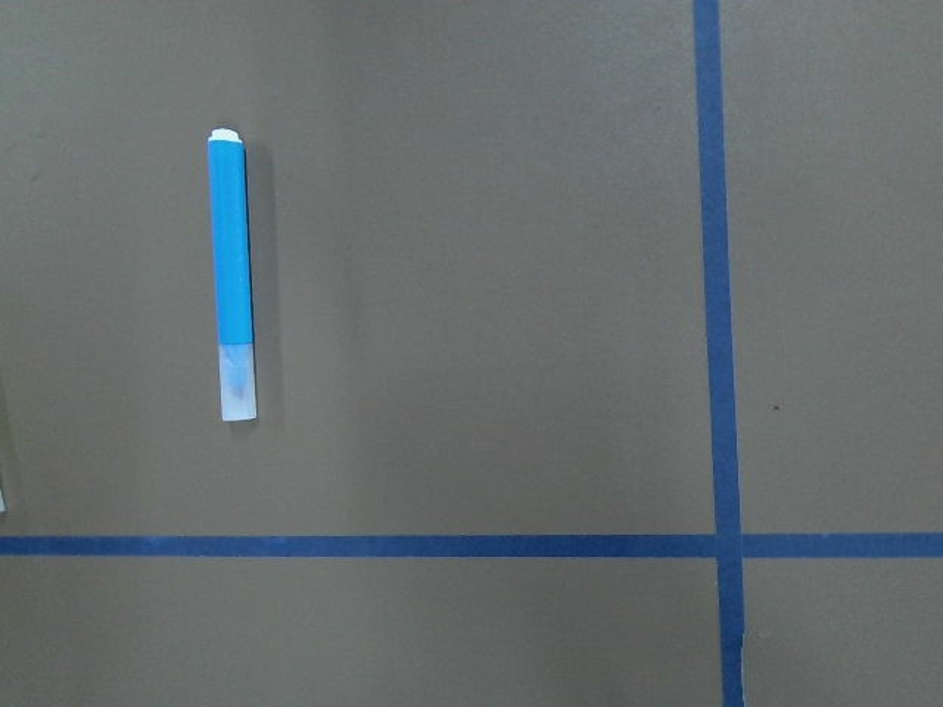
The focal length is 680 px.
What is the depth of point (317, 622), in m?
0.321
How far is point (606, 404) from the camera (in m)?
0.293
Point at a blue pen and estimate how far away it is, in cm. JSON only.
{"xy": [224, 148], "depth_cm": 31.0}
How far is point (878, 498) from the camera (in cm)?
27.4
